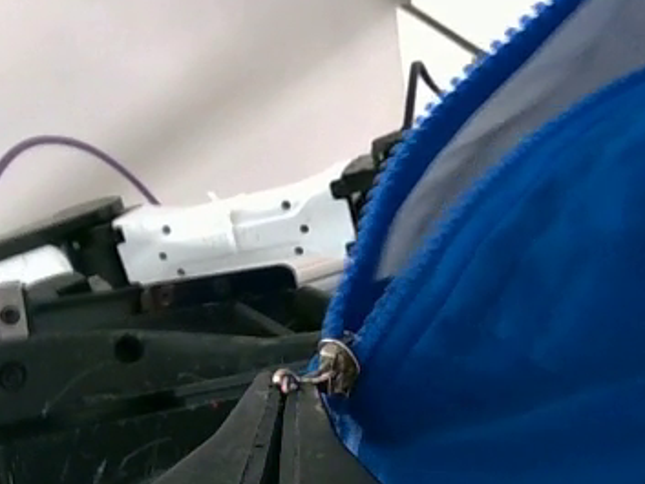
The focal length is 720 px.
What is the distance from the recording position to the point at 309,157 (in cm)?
87.4

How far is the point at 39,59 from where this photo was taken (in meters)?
0.734

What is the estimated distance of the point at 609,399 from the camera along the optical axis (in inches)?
5.46

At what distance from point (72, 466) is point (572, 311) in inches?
5.29

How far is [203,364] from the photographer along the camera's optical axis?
186 mm

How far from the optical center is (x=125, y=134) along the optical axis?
2.618 ft

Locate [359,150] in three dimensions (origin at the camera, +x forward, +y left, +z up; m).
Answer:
(0.881, -0.044, 0.109)

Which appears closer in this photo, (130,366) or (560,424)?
(560,424)

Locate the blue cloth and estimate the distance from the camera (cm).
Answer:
(629, 353), 13.6 cm

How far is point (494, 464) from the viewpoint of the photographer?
14.6cm

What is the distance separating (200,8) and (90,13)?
10.8cm

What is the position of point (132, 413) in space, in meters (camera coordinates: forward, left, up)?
(0.189, 0.051, -0.046)

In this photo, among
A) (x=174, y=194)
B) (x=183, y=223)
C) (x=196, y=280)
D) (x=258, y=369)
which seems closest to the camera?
(x=258, y=369)

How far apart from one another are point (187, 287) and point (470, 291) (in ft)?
0.374

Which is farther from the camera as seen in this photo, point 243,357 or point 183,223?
point 183,223

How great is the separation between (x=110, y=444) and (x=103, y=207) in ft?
1.424

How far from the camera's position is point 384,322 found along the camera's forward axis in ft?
0.485

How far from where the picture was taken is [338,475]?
0.086 m
